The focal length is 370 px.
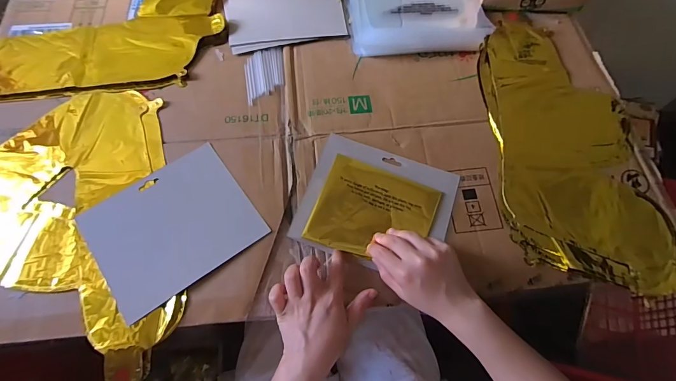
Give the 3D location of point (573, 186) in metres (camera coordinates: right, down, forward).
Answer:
(0.331, -0.006, 0.516)

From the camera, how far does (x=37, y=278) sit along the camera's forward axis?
45.5 cm

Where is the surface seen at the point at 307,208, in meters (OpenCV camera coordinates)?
(-0.041, 0.024, 0.492)

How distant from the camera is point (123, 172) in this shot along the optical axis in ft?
1.67

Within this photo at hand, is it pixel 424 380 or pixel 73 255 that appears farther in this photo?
pixel 424 380

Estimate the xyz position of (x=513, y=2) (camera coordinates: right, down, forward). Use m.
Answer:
(0.306, -0.327, 0.640)

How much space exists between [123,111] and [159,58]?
10.5 cm

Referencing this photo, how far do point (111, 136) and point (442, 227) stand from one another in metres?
0.49

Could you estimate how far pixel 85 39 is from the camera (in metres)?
0.61

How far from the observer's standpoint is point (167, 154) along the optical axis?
524 millimetres

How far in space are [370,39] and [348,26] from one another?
5.4 cm

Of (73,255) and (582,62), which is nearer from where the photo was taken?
(73,255)

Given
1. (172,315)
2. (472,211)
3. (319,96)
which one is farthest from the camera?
(319,96)

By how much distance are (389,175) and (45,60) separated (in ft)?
1.89

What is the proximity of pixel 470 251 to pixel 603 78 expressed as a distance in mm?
394

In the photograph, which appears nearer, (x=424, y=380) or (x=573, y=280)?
(x=573, y=280)

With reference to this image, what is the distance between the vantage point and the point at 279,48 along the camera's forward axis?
0.61 meters

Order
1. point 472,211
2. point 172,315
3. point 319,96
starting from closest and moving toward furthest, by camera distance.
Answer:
point 172,315
point 472,211
point 319,96

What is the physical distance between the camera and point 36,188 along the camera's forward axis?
1.648 feet

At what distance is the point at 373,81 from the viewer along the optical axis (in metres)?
0.58

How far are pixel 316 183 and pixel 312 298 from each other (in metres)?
0.16

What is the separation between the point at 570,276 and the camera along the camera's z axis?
475mm

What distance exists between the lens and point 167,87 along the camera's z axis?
22.49 inches
